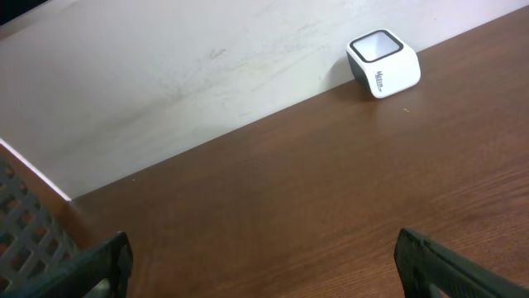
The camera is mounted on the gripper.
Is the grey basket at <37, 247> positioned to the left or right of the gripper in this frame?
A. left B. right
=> A.
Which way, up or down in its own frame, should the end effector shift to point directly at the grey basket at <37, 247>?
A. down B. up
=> A.
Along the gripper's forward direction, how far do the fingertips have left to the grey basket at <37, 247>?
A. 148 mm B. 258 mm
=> A.
